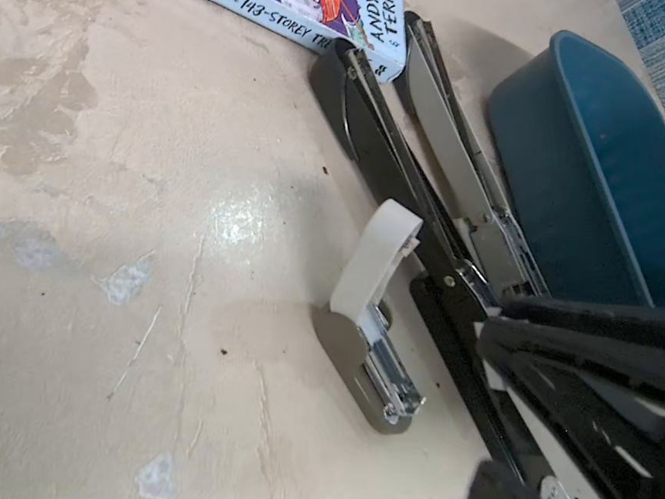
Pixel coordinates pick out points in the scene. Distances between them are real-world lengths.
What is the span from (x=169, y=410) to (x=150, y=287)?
4.6 centimetres

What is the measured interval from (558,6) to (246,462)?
64.2 cm

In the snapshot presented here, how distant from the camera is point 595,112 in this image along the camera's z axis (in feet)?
1.712

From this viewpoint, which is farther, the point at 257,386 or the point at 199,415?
the point at 257,386

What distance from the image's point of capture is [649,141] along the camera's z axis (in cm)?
50.7

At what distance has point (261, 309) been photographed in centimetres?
24.5

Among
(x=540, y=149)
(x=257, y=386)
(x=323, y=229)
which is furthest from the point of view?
(x=540, y=149)

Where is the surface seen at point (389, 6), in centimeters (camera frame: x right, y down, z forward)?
(3.6, -15.6, 35.9)

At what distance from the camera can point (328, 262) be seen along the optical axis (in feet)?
0.927

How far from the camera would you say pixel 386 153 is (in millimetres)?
306

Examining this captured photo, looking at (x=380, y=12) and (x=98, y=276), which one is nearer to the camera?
(x=98, y=276)

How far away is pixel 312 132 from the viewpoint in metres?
0.306

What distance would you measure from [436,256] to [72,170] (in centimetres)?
20.0

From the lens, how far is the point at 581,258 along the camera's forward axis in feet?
1.266

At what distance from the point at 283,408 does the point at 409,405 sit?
0.204 feet

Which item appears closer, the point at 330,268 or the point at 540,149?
the point at 330,268

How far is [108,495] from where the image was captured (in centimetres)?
17.7

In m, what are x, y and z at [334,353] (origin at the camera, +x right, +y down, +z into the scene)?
(-0.002, 0.046, 0.261)

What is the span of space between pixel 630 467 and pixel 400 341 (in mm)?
120

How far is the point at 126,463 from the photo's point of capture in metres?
0.184

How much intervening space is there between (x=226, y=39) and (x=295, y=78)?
49mm

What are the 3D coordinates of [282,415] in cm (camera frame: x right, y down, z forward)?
(-2.4, 6.7, 23.7)

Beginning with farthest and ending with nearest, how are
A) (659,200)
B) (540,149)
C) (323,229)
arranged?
(659,200), (540,149), (323,229)
